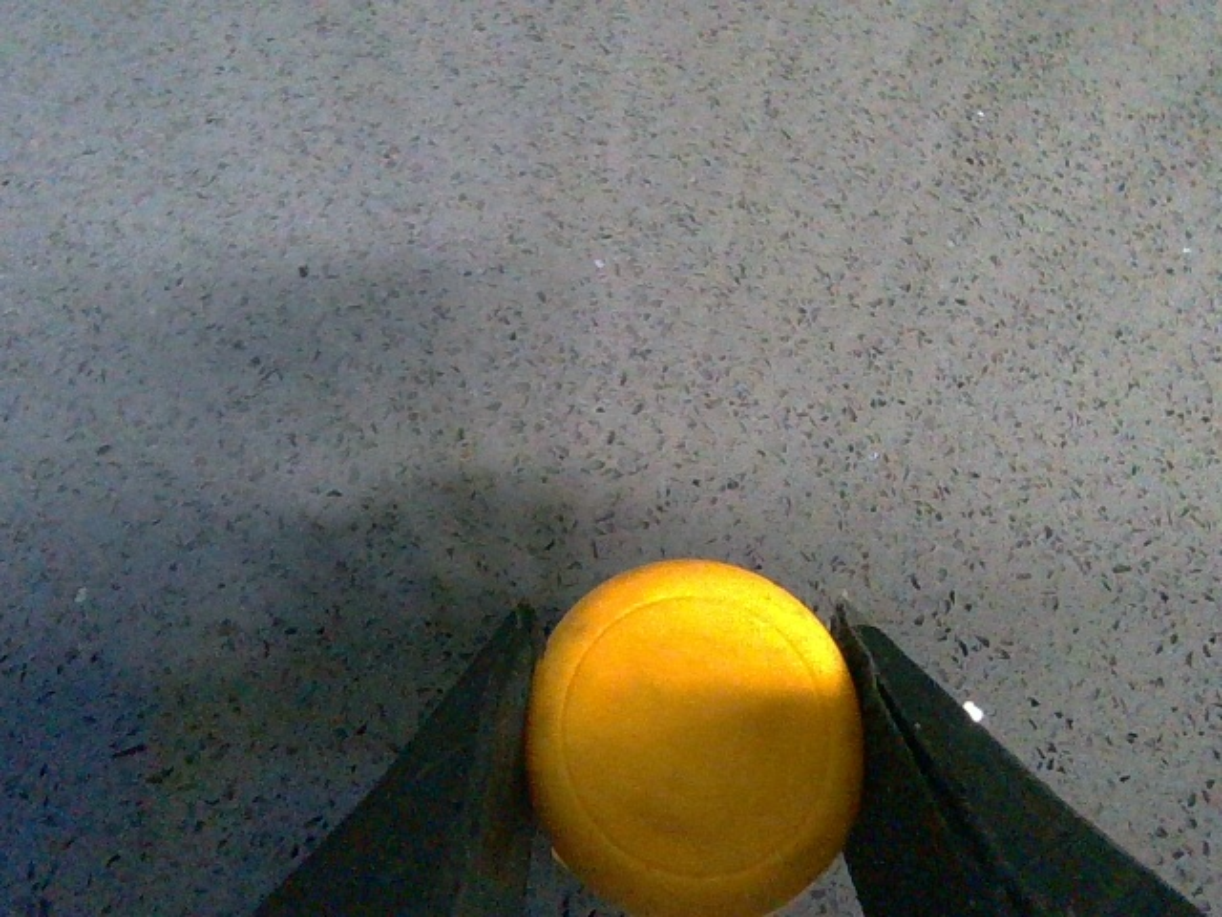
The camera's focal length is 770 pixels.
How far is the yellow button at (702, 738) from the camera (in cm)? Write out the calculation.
Physical span ~ 3.7 cm
Opposite edges: (527, 738), (860, 738)
Apparent span = 860 - 527 = 333 px
Distance from the camera = focal length * physical span / apparent span = 770 * 3.7 / 333 = 8.6 cm
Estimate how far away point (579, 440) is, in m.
0.171
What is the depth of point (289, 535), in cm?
15.7
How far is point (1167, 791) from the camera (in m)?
0.144
